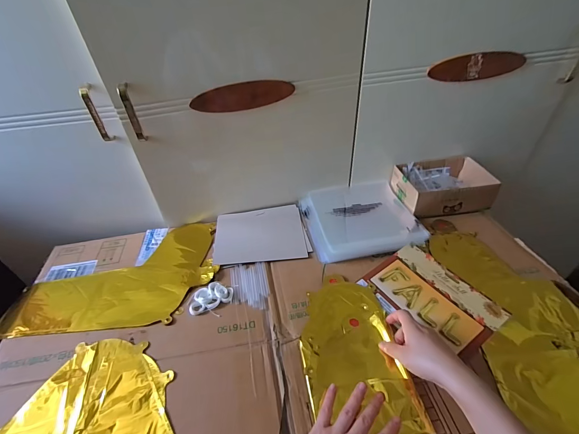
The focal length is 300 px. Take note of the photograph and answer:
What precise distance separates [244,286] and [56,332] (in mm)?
345

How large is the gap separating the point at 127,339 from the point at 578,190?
57.78 inches

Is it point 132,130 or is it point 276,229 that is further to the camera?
point 276,229

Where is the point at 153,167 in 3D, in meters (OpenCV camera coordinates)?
(-0.284, -0.103, 0.605)

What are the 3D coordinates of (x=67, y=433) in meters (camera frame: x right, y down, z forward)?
(-0.309, 0.301, 0.389)

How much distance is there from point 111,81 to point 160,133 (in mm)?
114

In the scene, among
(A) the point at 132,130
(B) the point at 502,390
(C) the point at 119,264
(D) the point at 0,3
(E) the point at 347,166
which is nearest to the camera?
(B) the point at 502,390

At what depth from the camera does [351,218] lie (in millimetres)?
683

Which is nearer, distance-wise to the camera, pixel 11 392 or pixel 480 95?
pixel 11 392

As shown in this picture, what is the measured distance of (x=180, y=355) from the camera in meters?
0.468

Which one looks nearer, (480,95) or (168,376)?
(168,376)

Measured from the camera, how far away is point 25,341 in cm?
49.7

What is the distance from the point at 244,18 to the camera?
641 mm

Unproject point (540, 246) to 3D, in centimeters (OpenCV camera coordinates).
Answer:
(99.1, 12.0, 123.1)

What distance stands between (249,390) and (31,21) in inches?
61.97

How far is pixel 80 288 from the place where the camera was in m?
0.580

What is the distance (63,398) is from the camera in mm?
422

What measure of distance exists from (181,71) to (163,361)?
54.6 centimetres

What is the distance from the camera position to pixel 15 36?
106.2 centimetres

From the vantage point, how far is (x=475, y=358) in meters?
0.454

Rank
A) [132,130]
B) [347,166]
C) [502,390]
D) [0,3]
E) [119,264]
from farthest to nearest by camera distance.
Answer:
[0,3] > [347,166] > [119,264] > [132,130] > [502,390]

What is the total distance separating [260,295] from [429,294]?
0.297 meters

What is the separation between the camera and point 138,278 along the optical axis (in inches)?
22.95
